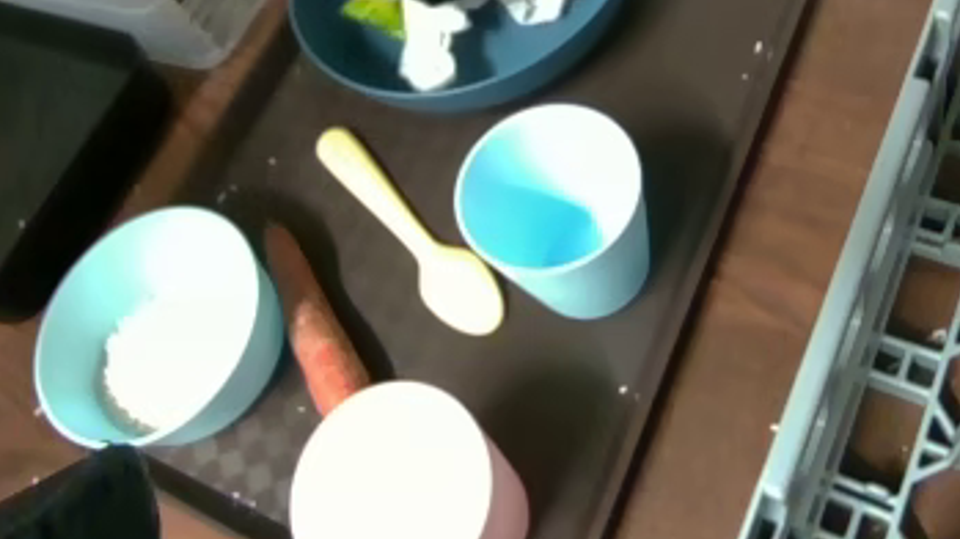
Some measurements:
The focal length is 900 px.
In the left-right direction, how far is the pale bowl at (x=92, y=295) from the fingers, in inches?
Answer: 9.8 to the left
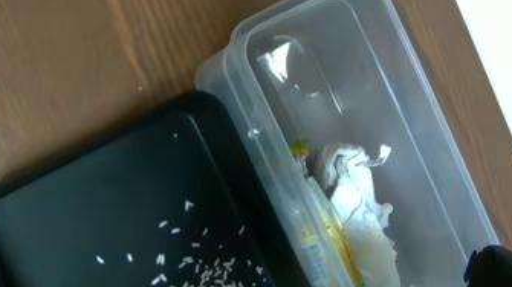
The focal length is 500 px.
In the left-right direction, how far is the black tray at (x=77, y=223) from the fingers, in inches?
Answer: 4.1 to the left
